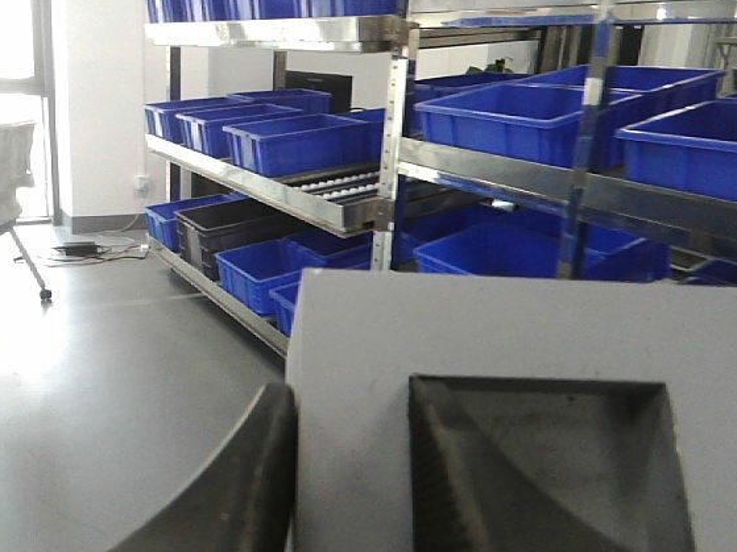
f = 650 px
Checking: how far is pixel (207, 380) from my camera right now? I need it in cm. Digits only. 250.1
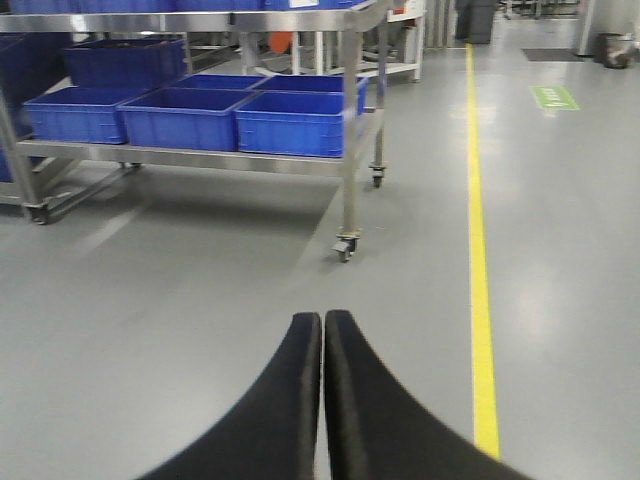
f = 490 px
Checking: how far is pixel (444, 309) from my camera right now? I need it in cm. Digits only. 164.3
